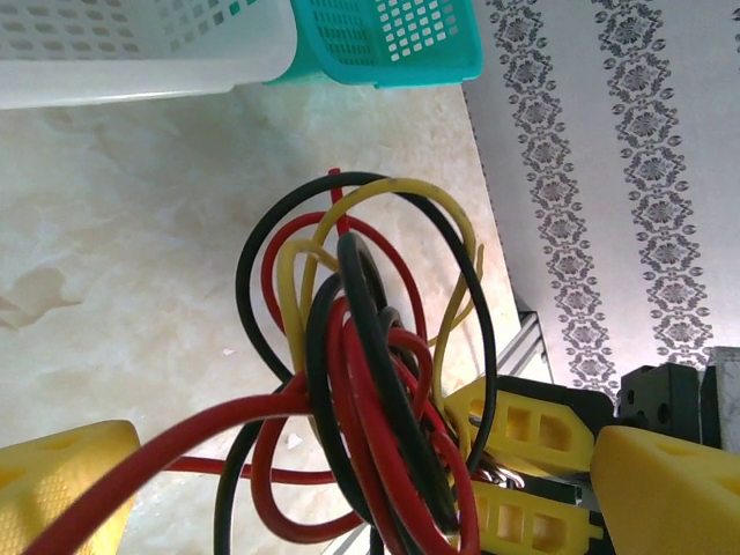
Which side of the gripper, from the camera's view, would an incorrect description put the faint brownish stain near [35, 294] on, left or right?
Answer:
right
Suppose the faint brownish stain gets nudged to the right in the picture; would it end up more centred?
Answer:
yes
